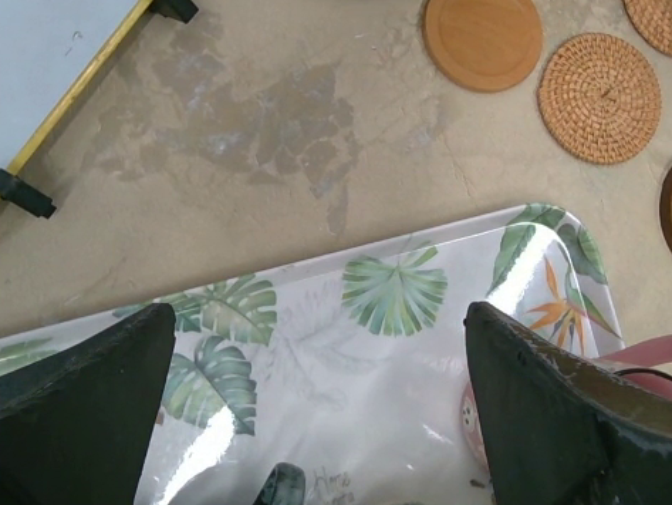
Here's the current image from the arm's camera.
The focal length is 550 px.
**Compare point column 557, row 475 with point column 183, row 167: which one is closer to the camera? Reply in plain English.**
Of point column 557, row 475 and point column 183, row 167, nearest the camera position is point column 557, row 475.

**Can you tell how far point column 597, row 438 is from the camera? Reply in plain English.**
In this image, the depth of point column 597, row 438 is roughly 7.3 centimeters.

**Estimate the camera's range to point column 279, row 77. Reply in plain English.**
From where the picture was taken, point column 279, row 77 is about 36.6 centimeters away.

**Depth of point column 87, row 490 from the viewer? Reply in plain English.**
The distance between the camera and point column 87, row 490 comes out to 10.1 centimeters.

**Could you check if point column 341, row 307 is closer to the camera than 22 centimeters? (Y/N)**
N.

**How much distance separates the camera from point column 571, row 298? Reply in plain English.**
Point column 571, row 298 sits 38.5 centimeters from the camera.

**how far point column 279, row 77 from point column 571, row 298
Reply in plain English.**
The vector from point column 279, row 77 to point column 571, row 298 has a length of 25.3 centimeters.

